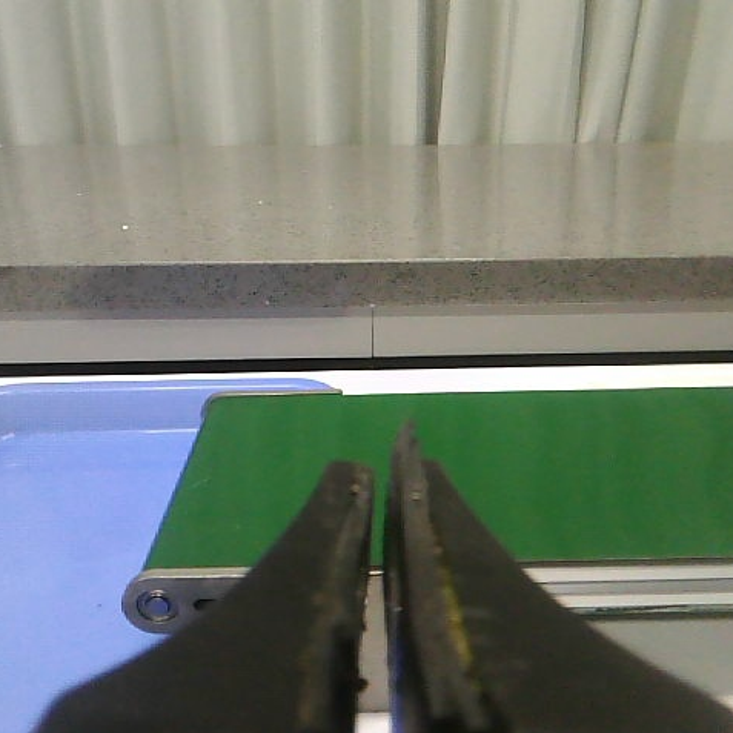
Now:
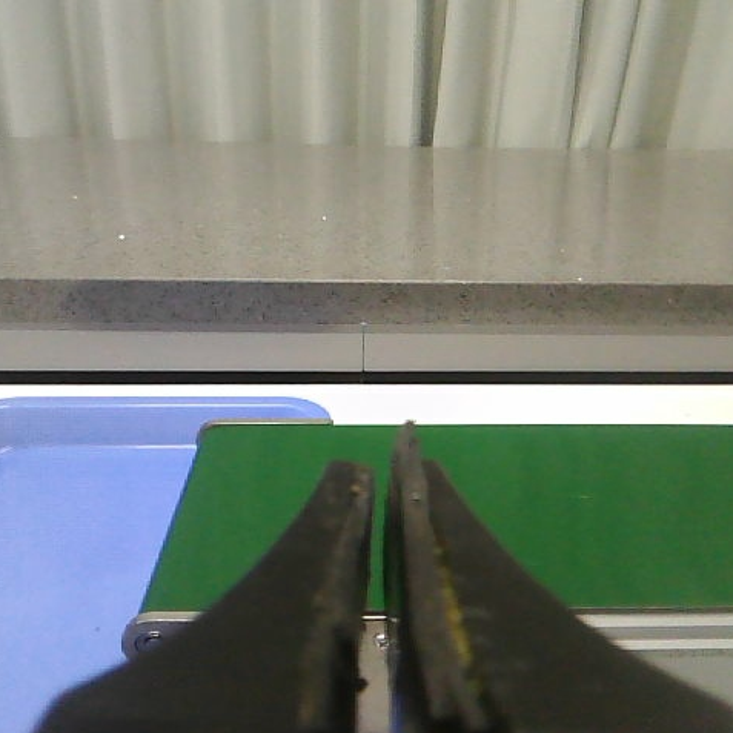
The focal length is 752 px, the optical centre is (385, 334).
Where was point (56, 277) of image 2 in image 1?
[58, 263]
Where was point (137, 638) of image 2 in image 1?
[139, 597]
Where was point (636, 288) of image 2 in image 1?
[651, 261]
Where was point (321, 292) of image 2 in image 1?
[328, 273]
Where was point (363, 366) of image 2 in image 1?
[371, 352]
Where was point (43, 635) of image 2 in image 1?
[43, 611]
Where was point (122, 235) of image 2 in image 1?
[125, 226]
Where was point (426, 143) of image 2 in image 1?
[431, 141]
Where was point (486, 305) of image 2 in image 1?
[496, 283]
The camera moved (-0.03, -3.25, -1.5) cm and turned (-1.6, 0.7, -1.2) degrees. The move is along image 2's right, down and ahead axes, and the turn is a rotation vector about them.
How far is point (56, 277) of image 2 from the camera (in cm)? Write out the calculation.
Match in image 1: (58, 263)
Lens distortion: small
Without the rotation = (58, 263) rotated by (1.6, -0.7, 1.2) degrees = (48, 234)
Shift in y = 234 - 277 = -43 px
Pixels from centre = 234 - 334 = -100 px
Depth = (focal length * move down - pixels from centre * move ahead) / shift = (752 * (-3.25) - (-100) * (-1.5)) / (-43) = (-2444 - 150) / (-43) = -2594 / (-43) = 60.3 cm
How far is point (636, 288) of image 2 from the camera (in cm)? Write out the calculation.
Match in image 1: (651, 261)
Lens distortion: small
Without the rotation = (651, 261) rotated by (1.6, -0.7, 1.2) degrees = (643, 246)
Shift in y = 246 - 288 = -42 px
Pixels from centre = 246 - 334 = -88 px
Depth = (focal length * move down - pixels from centre * move ahead) / shift = (752 * (-3.25) - (-88) * (-1.5)) / (-42) = (-2444 - 132) / (-42) = -2576 / (-42) = 61.3 cm
